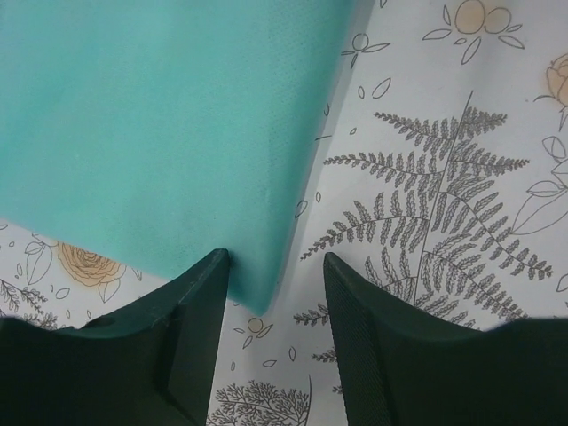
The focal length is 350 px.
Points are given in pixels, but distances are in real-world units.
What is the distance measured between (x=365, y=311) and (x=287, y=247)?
75 mm

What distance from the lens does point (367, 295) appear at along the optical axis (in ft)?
0.309

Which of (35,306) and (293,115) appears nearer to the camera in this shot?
(293,115)

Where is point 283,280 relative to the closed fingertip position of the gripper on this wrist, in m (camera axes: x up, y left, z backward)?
(-0.011, -0.004, -0.008)

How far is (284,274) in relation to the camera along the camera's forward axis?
15.7cm

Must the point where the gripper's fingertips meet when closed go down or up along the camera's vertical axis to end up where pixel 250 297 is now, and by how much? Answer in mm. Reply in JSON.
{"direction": "down", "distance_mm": 19}

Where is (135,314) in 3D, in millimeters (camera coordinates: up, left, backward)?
(-22, 32, -79)

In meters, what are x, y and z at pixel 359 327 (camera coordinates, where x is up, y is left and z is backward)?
(-0.027, -0.020, -0.083)

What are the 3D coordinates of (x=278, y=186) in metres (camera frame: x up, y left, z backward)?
(0.013, -0.001, -0.149)

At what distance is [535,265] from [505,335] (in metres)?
0.128

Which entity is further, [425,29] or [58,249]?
[58,249]

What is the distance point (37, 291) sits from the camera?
185 millimetres

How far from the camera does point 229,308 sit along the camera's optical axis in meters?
0.164

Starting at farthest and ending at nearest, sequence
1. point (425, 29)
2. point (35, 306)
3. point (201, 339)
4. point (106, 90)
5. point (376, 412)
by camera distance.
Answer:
point (35, 306) > point (106, 90) > point (425, 29) > point (201, 339) > point (376, 412)

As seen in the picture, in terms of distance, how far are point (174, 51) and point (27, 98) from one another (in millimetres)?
82

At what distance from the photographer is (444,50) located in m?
0.135

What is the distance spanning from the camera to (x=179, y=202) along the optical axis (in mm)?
163

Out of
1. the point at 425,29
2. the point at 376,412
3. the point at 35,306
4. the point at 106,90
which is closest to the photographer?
the point at 376,412

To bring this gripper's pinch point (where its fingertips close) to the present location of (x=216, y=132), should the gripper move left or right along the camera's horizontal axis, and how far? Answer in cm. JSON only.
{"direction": "left", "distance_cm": 2.6}

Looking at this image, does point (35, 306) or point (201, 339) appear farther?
point (35, 306)

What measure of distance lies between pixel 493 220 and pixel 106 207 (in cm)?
17.3

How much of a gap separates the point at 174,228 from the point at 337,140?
0.085m

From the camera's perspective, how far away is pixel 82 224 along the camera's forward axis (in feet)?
0.571

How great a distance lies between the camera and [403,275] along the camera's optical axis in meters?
0.147

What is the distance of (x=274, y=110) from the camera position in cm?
14.9

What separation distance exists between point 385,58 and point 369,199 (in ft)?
0.188

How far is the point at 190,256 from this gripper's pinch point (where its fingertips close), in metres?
0.042
